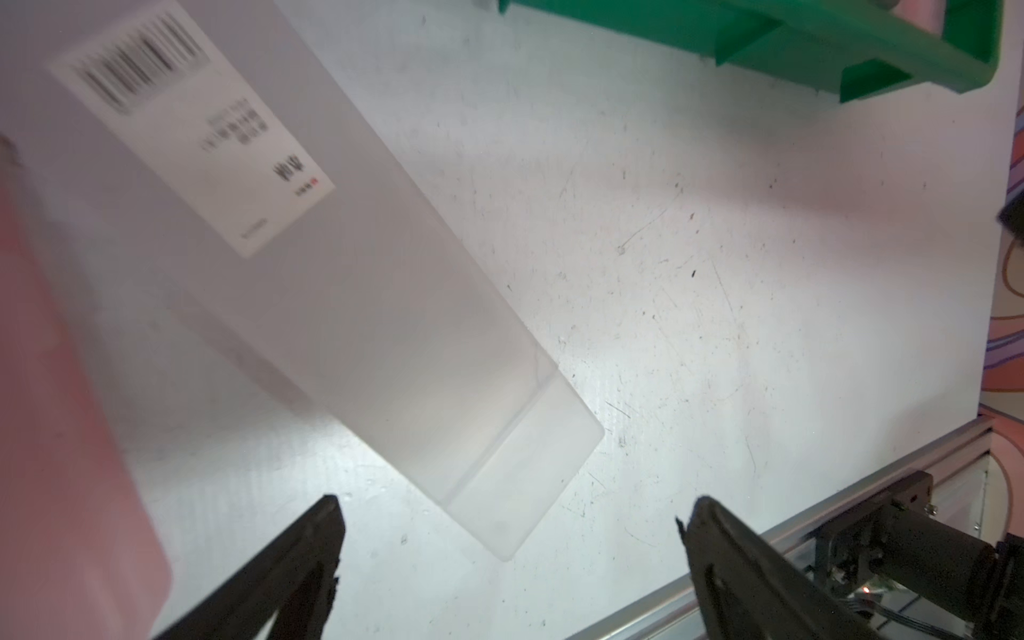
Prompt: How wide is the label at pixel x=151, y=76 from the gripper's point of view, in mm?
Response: 38 mm, roughly.

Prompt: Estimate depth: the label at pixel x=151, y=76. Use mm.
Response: The camera is 108 mm from the label at pixel x=151, y=76.

